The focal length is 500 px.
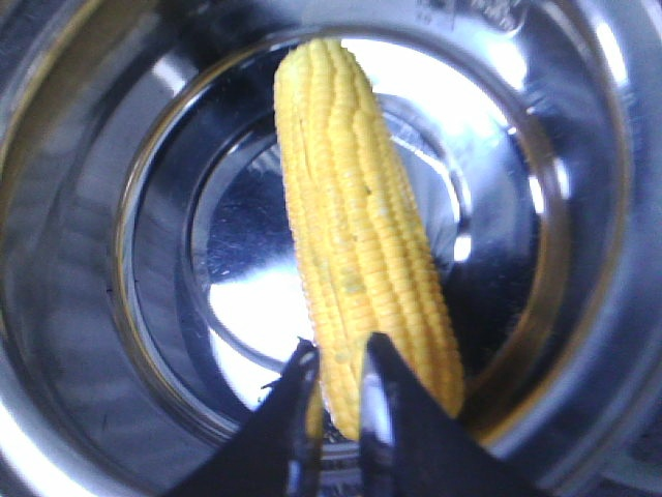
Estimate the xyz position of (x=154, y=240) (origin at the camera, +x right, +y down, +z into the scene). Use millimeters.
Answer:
(-83, 1, 234)

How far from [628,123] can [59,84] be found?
187mm

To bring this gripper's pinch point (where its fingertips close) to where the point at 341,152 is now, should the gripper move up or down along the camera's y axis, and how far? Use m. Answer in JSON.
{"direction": "up", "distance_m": 0.060}

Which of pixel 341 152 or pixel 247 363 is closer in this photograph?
pixel 341 152

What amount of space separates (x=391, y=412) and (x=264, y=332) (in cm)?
14.2

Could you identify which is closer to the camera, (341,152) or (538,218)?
(341,152)

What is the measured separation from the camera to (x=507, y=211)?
0.661ft

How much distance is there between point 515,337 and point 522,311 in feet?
0.03

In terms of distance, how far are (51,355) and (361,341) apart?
0.12m

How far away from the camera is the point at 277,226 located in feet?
0.75

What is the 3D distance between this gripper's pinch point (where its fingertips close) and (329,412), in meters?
0.04

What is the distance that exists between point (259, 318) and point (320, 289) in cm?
6.9

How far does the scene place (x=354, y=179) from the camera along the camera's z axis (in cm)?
16.6

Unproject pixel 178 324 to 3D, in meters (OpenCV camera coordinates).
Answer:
(-0.070, 0.039, 0.226)

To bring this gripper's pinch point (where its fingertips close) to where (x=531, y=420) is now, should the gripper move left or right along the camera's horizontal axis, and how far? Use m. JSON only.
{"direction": "right", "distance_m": 0.048}

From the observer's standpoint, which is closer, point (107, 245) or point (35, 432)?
point (35, 432)

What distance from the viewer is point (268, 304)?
22.2 cm

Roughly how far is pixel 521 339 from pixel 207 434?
0.416ft

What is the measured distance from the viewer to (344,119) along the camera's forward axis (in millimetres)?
175

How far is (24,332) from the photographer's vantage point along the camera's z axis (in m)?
0.18

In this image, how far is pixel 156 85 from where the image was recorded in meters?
0.22

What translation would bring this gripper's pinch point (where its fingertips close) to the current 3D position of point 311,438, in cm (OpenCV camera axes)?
(-0.5, 0.1, -3.3)

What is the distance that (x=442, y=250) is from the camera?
0.21m

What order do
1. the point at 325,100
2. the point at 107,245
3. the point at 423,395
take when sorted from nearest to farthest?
the point at 423,395 < the point at 325,100 < the point at 107,245

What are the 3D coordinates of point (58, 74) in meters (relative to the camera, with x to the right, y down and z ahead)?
(-0.100, -0.059, 0.185)

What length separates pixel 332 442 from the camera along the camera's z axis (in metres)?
0.16

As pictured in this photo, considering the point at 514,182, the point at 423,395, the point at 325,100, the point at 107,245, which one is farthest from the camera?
the point at 107,245
